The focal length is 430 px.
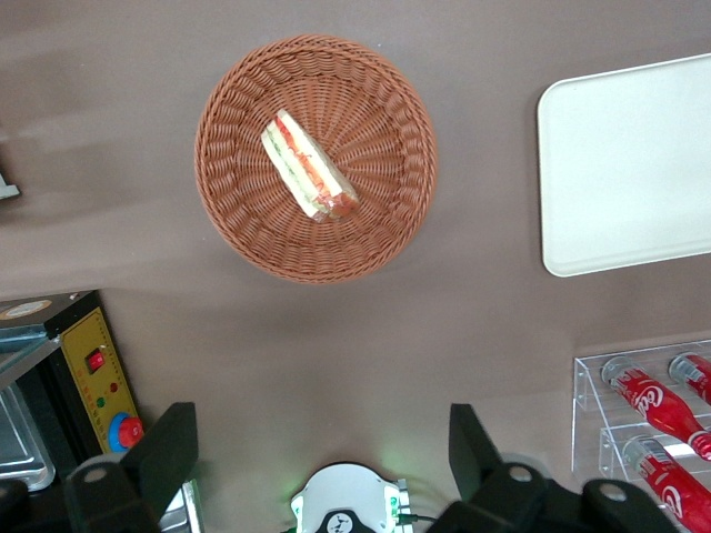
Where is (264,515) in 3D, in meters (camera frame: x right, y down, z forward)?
(-0.167, 0.435, 0.764)

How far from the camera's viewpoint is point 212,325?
2.112ft

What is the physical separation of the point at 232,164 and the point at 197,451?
1.511 ft

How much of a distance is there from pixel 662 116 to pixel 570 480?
1.976 ft

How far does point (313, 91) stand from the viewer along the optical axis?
1.737ft

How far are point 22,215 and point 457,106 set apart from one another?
60.2cm

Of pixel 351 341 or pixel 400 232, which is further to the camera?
pixel 351 341

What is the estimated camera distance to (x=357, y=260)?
1.876 ft

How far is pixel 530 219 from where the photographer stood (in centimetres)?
60.2

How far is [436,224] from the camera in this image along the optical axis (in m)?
0.602

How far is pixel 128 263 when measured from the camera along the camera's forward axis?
61.0cm

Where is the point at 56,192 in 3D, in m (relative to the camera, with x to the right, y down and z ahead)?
(-0.407, -0.107, 0.576)

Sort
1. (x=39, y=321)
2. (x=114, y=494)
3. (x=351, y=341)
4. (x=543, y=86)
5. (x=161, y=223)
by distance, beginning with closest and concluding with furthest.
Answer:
(x=114, y=494) < (x=39, y=321) < (x=543, y=86) < (x=161, y=223) < (x=351, y=341)

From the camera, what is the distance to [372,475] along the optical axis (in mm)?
714

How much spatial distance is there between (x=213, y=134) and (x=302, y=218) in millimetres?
150

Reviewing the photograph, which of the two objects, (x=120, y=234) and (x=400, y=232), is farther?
(x=120, y=234)

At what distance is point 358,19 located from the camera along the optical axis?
518 mm

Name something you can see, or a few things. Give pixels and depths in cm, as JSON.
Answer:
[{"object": "basket", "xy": [239, 217], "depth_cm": 56.4}]
